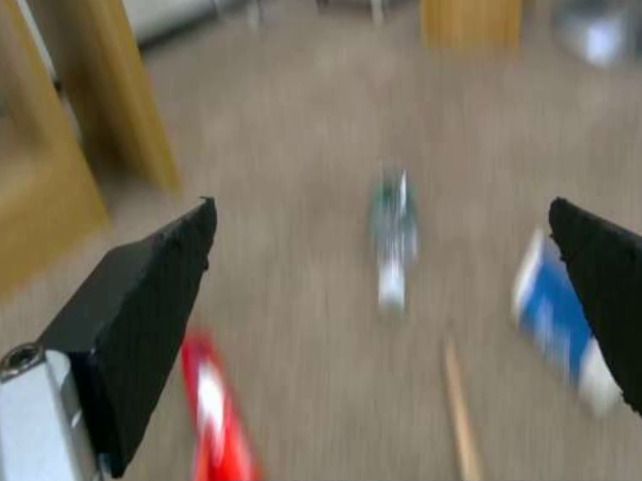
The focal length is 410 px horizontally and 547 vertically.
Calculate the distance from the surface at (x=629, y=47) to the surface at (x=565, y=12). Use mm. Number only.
213

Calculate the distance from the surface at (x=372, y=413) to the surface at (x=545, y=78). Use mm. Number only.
691

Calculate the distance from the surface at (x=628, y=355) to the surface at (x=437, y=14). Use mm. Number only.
1027

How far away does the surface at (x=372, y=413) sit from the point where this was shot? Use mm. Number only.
442

